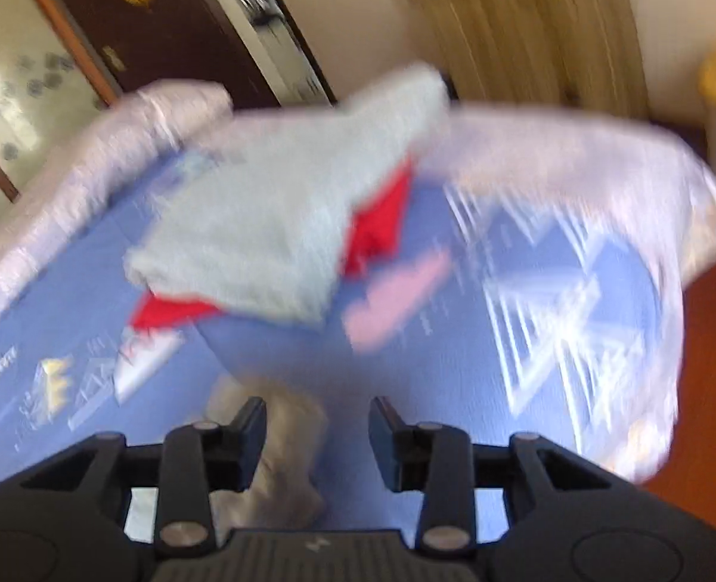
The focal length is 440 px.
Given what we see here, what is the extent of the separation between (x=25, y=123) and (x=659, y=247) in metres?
2.398

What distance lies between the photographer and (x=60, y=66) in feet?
5.343

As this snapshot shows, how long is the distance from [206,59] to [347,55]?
1.030m

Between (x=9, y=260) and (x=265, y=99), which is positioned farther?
(x=265, y=99)

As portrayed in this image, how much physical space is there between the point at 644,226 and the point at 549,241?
7.0 centimetres

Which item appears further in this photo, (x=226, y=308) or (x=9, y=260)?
(x=9, y=260)

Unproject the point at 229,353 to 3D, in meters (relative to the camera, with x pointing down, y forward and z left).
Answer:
(0.046, 0.317, 0.094)

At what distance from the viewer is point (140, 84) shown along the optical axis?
6.611 ft

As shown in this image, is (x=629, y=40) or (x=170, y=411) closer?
(x=170, y=411)

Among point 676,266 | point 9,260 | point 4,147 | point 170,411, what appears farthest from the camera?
point 4,147

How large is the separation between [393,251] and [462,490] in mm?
250

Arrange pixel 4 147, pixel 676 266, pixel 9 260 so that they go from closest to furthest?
pixel 676 266
pixel 9 260
pixel 4 147

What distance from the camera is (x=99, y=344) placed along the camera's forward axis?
1.419 ft

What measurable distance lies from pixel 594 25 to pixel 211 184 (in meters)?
0.823

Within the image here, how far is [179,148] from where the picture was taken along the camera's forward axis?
0.912 meters

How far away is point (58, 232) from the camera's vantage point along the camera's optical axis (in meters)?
0.775

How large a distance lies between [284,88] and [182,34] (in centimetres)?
82.7

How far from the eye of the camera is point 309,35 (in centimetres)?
185.6

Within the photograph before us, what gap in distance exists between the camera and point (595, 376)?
0.642 feet

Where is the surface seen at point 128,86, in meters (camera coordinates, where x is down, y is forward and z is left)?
(-1.108, 1.967, 1.192)

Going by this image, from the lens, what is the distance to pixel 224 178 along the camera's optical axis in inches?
16.14

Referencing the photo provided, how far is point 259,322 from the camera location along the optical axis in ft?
1.069

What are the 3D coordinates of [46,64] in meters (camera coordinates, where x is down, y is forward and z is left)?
(-1.141, 1.579, 1.487)
